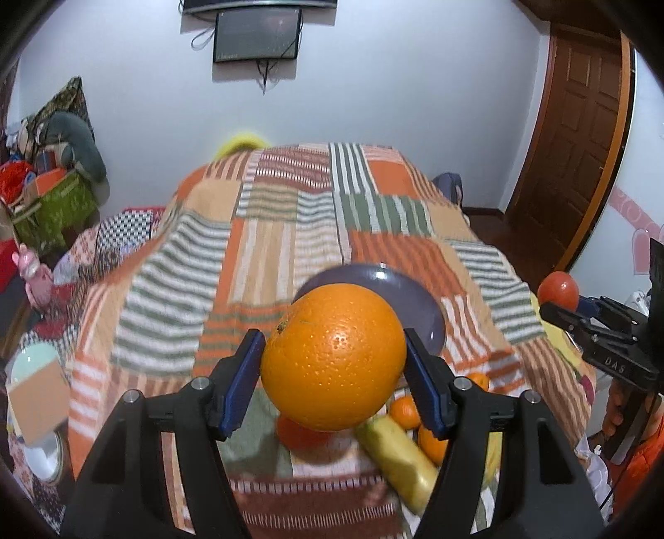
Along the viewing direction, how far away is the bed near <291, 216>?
about 47.6 centimetres

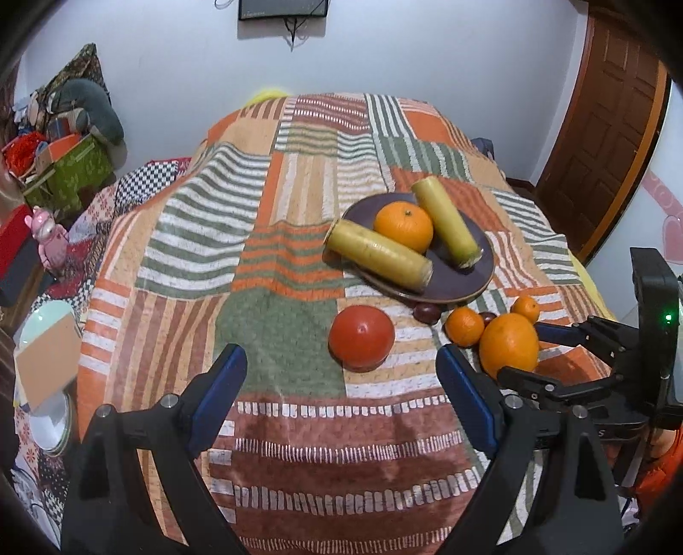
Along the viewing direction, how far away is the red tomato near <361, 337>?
about 18.5 centimetres

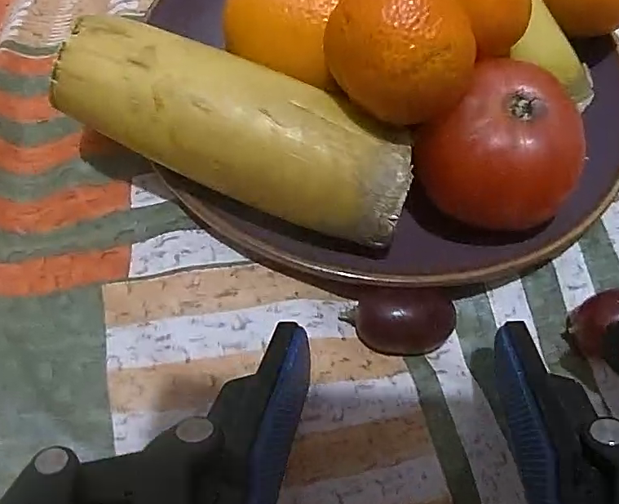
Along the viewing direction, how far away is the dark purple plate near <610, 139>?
about 15.3 centimetres

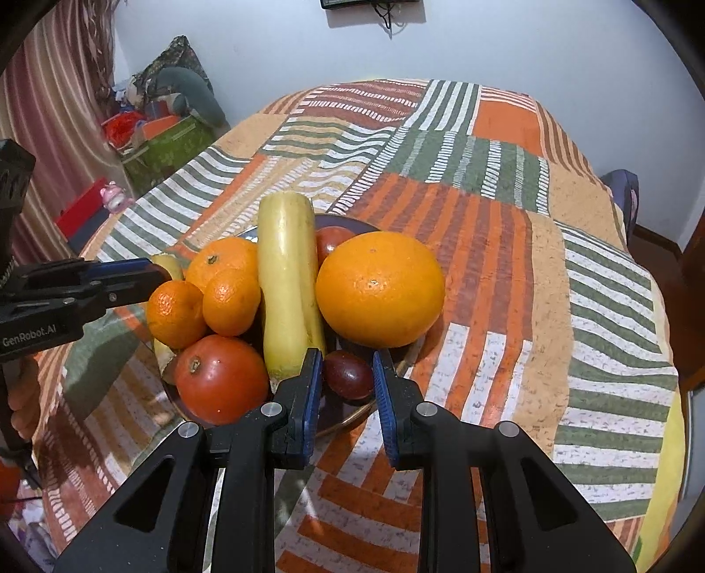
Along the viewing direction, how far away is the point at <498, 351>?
about 13.9 centimetres

